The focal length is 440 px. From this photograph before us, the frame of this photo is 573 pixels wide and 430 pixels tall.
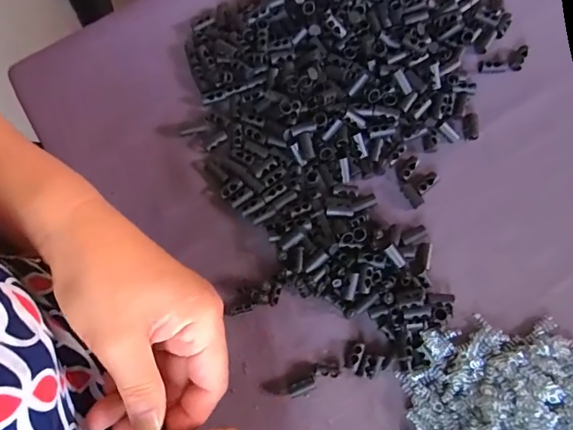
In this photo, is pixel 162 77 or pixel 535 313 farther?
pixel 162 77

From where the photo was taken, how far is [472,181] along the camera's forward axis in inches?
12.29

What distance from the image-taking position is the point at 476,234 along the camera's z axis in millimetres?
305

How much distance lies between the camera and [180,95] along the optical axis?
0.332 metres

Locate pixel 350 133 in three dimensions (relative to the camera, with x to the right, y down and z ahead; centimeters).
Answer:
(4.5, -5.7, 30.7)

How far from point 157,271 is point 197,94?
0.163m

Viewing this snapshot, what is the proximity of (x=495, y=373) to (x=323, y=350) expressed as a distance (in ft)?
0.348

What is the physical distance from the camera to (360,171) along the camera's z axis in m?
0.310

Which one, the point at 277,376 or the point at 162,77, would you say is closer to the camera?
the point at 277,376

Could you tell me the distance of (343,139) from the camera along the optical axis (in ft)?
1.006

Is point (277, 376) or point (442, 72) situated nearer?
point (277, 376)

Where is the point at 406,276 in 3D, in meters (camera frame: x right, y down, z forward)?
(0.078, 0.040, 0.284)

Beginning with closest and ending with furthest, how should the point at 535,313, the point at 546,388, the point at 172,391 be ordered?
the point at 172,391, the point at 546,388, the point at 535,313

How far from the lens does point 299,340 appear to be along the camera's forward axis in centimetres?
29.1

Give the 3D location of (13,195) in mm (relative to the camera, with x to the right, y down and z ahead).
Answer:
(-138, -10, 222)

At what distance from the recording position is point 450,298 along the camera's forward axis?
11.32 inches

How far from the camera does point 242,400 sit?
28.0 centimetres

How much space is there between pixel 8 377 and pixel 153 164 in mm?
172

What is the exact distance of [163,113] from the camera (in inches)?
12.91

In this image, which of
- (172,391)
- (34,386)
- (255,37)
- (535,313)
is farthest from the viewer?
(255,37)

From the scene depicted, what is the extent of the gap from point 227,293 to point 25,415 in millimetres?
135

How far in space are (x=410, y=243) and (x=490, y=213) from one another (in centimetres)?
6.4

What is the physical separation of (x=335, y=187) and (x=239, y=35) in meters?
0.135
